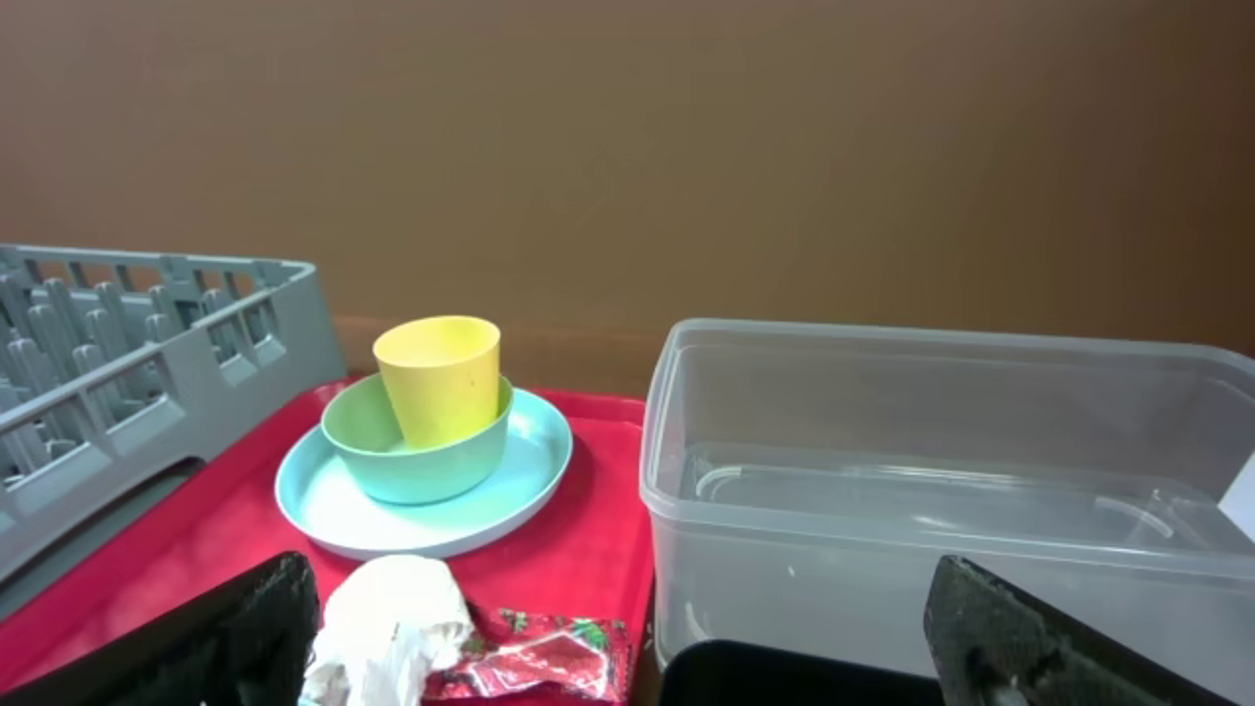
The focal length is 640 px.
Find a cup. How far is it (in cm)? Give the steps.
Position in the image: (438, 353)
Edges: (429, 318), (465, 436)
Apparent size = √((465 − 429)² + (436 − 318)²) = 123 px
Actual size ≈ 8.0 cm
Distance = focal length × actual size / apparent size = 640 × 8.0 / 123 = 41.6 cm
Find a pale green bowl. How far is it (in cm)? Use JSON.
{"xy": [406, 477], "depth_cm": 36.1}
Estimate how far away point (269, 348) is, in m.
0.463
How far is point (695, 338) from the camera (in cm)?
37.7
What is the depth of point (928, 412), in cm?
38.6
